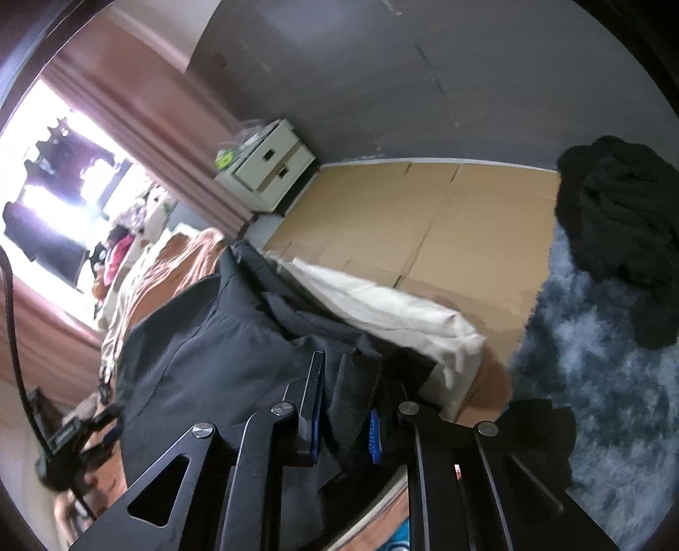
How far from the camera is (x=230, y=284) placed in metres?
0.24

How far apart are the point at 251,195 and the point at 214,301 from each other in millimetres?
1185

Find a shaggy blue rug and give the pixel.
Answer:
[615,382]

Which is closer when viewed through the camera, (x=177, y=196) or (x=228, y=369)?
(x=228, y=369)

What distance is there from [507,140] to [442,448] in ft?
3.08

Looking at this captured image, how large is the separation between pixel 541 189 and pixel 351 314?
2.596 ft

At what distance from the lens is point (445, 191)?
0.82 m

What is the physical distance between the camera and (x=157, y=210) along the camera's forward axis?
4.184 ft

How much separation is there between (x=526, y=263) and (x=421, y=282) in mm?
303

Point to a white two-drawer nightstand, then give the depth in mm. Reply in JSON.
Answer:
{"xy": [267, 165], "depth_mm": 1184}

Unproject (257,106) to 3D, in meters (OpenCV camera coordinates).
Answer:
(-0.477, -1.045, 1.140)

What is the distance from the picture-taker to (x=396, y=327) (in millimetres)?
196

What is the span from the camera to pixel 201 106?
1105mm

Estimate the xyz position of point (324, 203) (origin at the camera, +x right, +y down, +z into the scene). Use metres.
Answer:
(-0.086, -0.431, 1.213)

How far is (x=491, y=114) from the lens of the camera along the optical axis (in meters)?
0.58

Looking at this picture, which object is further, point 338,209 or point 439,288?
point 338,209

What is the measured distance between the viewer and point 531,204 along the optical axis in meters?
0.60

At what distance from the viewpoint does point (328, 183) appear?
129.2cm

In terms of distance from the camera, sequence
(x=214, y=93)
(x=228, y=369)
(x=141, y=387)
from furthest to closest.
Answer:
(x=214, y=93), (x=141, y=387), (x=228, y=369)
